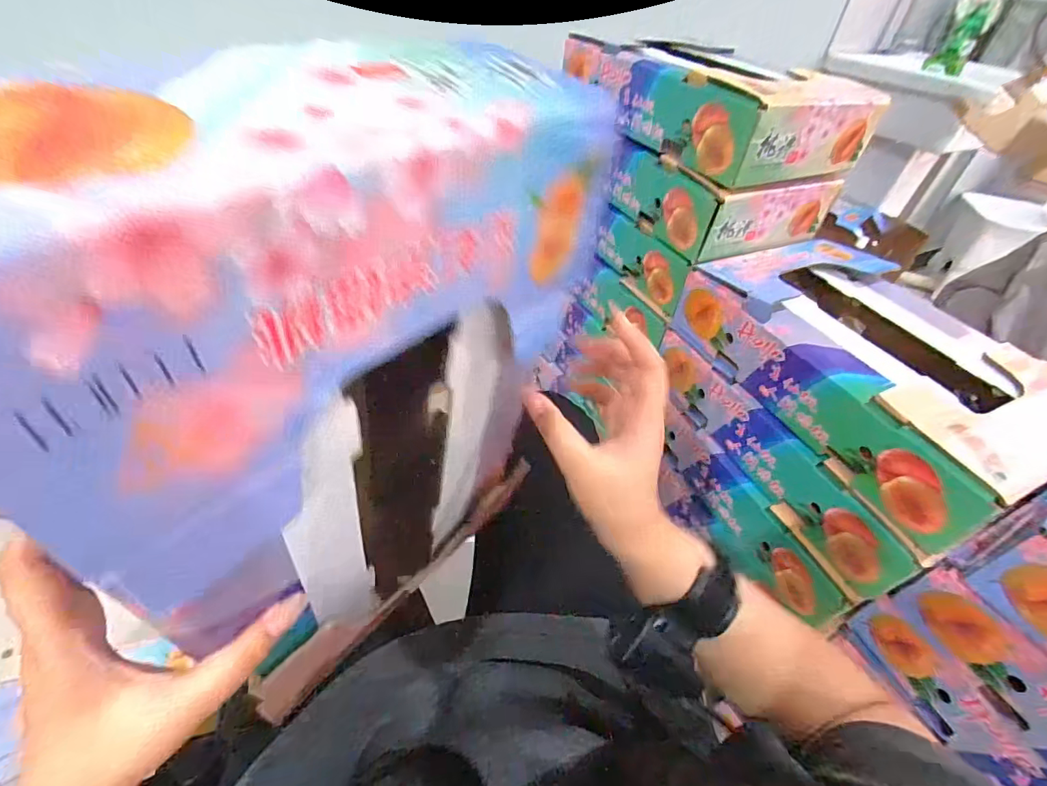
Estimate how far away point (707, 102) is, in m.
0.646
